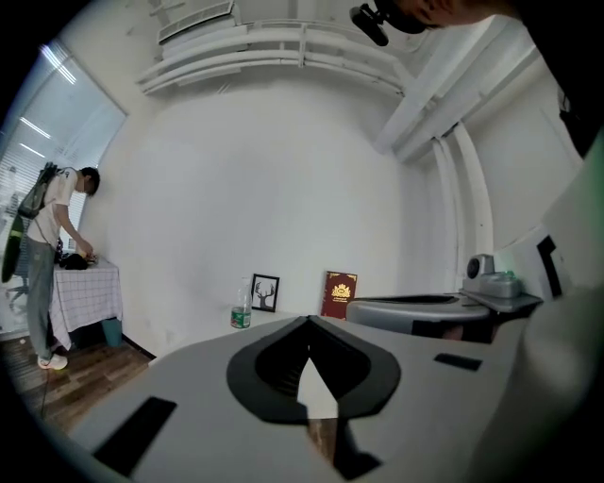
the white table seen at (263, 317) camera depth: 0.655 m.
pixel (292, 248) camera depth: 0.807 m.
pixel (349, 153) camera depth: 0.900 m.
pixel (345, 256) camera depth: 0.820 m.
pixel (305, 375) camera depth: 0.300 m.
